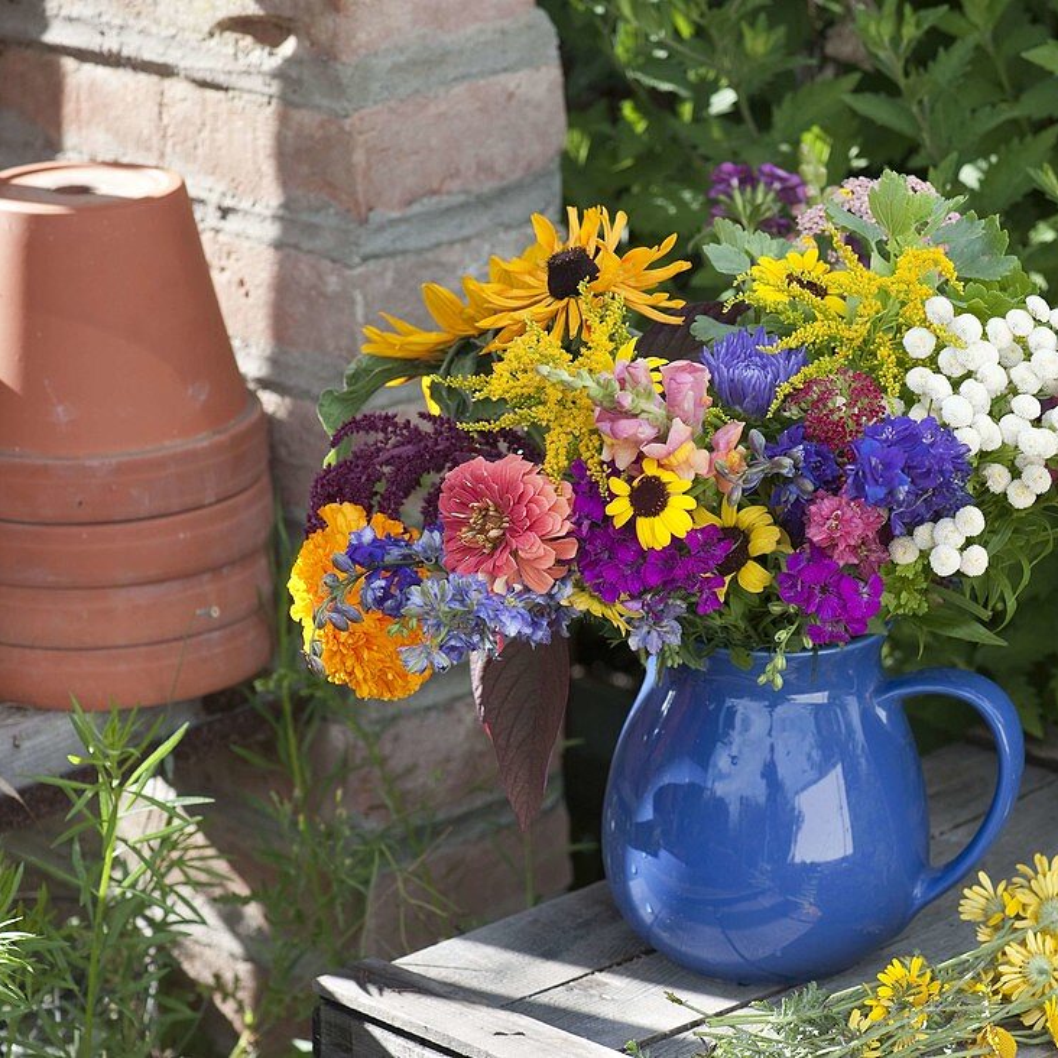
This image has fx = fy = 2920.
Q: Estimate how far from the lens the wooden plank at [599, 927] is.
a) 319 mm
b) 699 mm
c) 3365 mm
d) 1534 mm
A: d)
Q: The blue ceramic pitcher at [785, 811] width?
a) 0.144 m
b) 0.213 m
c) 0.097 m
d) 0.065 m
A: b)
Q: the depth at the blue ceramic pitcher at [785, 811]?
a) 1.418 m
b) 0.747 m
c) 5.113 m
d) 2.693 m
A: a)
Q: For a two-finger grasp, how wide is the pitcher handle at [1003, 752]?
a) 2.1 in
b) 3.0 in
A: b)
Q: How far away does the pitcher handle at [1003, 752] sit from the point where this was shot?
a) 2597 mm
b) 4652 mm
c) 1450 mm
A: c)
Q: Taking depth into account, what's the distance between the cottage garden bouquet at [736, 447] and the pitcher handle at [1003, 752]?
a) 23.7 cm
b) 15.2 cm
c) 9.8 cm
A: a)
